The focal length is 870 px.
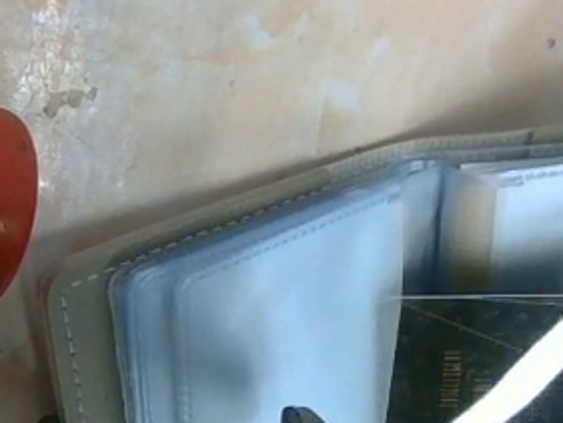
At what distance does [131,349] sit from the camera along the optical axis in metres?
0.140

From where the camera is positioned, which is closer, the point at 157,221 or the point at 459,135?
the point at 157,221

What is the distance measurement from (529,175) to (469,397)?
46mm

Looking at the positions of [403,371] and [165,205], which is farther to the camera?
[403,371]

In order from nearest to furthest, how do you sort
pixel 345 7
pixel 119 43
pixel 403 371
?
pixel 119 43 → pixel 345 7 → pixel 403 371

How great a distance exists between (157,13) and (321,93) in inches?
1.42

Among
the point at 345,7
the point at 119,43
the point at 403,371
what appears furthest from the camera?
the point at 403,371

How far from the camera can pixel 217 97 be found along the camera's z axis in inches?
5.68

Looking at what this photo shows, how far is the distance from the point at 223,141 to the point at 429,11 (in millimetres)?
47

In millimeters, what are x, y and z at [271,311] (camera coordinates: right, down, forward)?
(-2, 18, 152)

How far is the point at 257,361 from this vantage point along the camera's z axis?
15.4cm

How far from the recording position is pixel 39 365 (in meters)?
0.139

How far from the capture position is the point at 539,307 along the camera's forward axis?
17.4 centimetres

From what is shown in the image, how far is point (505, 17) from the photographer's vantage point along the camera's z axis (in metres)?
0.178

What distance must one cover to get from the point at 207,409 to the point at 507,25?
0.094 metres

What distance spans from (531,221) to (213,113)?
0.067m

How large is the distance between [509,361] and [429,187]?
0.130 ft

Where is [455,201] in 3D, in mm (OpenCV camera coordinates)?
(32, -1, 170)

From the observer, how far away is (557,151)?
17.6 centimetres

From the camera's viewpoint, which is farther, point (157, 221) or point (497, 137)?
point (497, 137)

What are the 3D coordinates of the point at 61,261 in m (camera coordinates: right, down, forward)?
(-0.035, 0.008, 0.136)

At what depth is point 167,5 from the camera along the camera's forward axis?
0.133 metres

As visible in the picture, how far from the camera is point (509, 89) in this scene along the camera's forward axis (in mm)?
186
